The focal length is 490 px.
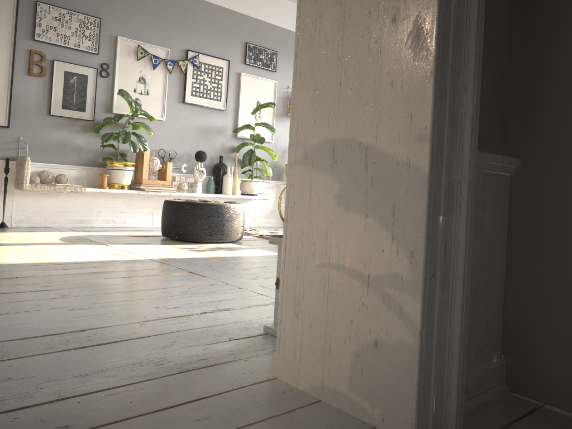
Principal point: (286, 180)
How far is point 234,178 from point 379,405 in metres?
4.85

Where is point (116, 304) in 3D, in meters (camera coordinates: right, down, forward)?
(-0.65, 0.48, 1.91)

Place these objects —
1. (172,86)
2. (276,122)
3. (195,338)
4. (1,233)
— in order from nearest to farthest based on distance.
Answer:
(195,338) → (1,233) → (172,86) → (276,122)

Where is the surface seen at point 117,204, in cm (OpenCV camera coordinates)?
(-174, 25, 510)

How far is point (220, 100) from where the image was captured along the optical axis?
588cm

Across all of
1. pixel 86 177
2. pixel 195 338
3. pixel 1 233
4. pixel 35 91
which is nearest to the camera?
pixel 195 338

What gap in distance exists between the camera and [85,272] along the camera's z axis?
2.50 m

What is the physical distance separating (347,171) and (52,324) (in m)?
1.13

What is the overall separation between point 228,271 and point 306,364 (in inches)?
65.6

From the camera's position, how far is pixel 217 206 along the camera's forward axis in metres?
4.11

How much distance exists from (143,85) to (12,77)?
1256 mm

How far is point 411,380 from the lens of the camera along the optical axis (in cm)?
97

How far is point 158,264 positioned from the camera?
9.50ft

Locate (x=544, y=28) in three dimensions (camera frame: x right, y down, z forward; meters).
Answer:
(0.65, -0.38, 1.24)

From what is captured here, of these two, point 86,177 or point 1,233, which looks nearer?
point 1,233

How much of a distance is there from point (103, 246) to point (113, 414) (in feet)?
8.82

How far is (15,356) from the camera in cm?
130

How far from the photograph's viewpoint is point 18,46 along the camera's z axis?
14.6 feet

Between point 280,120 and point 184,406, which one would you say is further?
point 280,120

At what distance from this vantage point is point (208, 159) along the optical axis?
5814 mm

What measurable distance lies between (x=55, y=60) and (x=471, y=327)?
4.60 m

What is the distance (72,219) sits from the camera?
4.80 m

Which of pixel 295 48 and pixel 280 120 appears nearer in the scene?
pixel 295 48
